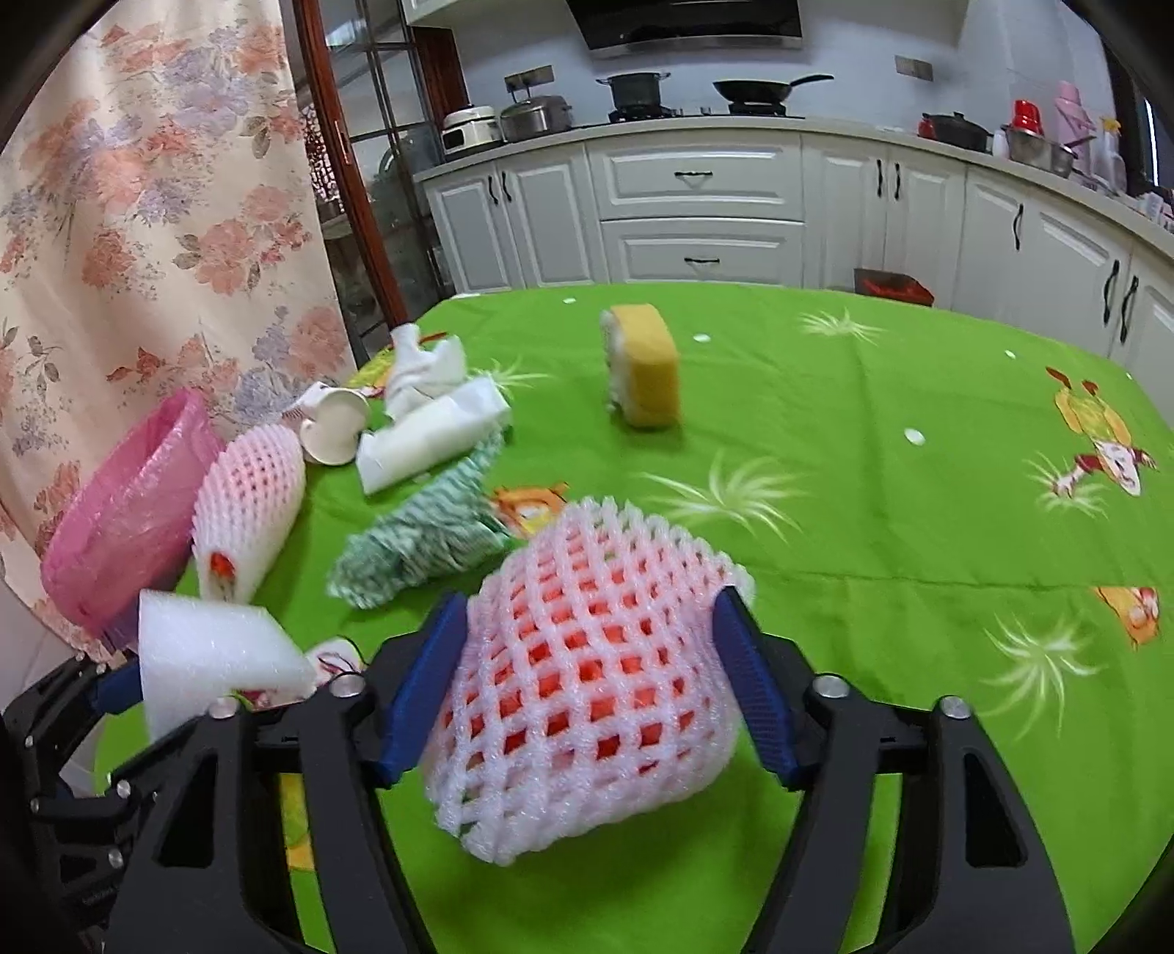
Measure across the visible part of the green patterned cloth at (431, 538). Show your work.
Real span: about 3.6 cm
Edges: (406, 502), (457, 573)
Span in pixels = sqrt((457 - 406)^2 + (573 - 502)^2) = 87 px
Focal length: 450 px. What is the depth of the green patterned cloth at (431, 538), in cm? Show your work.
Distance = focal length * real span / span in pixels = 450 * 3.6 / 87 = 18.6 cm
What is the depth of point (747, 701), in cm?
8.1
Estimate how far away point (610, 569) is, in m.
0.116
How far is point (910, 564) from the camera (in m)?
0.147
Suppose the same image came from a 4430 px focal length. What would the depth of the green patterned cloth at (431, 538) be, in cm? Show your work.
Distance = focal length * real span / span in pixels = 4430 * 3.6 / 87 = 183.3 cm
